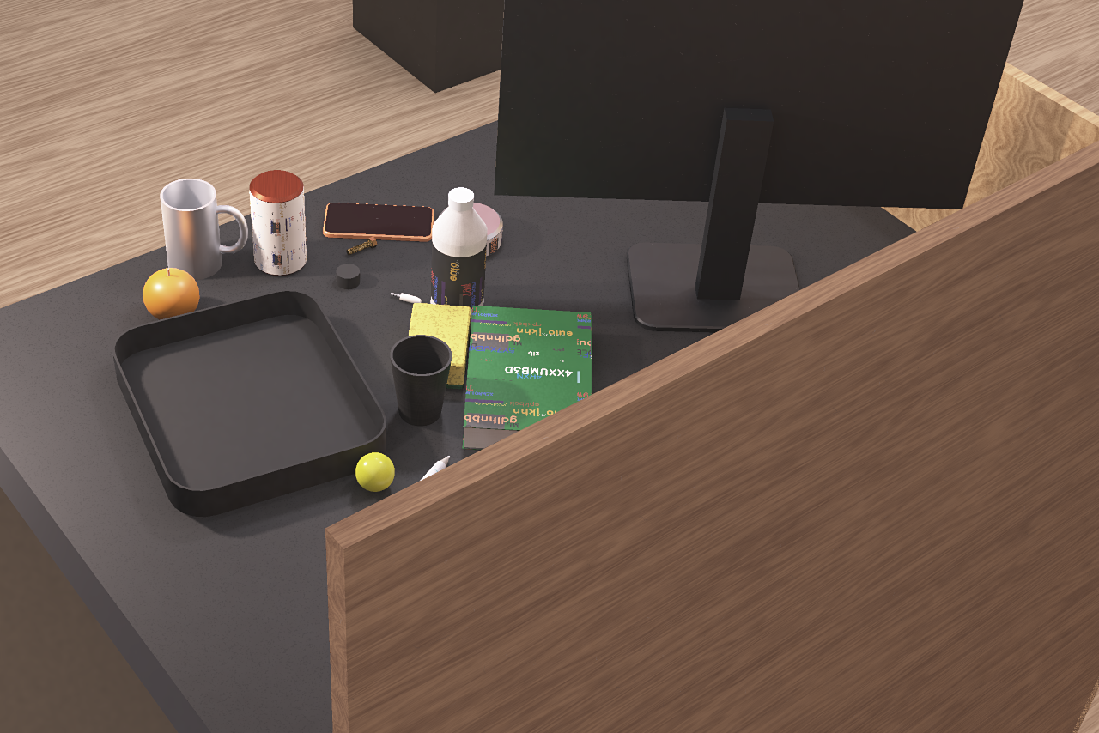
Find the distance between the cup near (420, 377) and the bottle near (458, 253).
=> 20 cm
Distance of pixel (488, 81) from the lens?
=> 404 cm
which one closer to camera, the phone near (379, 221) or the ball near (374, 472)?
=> The ball
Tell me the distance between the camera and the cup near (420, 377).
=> 181 cm
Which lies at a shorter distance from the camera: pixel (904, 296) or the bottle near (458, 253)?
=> Pixel (904, 296)
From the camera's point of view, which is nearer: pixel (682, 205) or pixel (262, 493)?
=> Pixel (262, 493)
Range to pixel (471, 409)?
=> 185 cm
